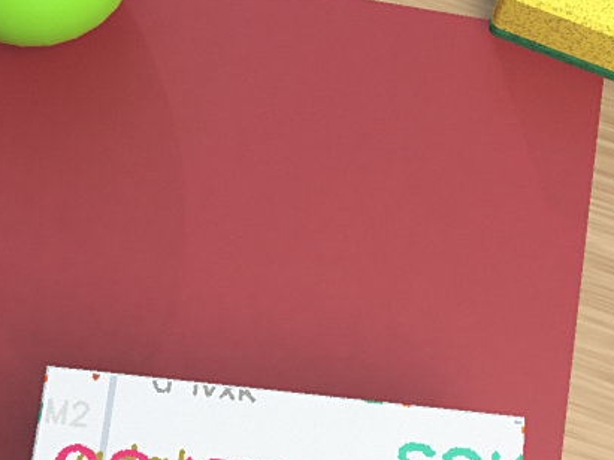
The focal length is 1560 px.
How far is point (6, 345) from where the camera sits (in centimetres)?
49.5

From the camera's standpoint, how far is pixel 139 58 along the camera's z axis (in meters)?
0.53

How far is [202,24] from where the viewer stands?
0.53 meters

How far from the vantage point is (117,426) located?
0.41 m

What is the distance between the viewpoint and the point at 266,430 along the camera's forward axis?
1.353ft

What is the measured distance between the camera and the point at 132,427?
41.1cm

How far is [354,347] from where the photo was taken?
0.50 meters

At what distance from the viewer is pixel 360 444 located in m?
0.41
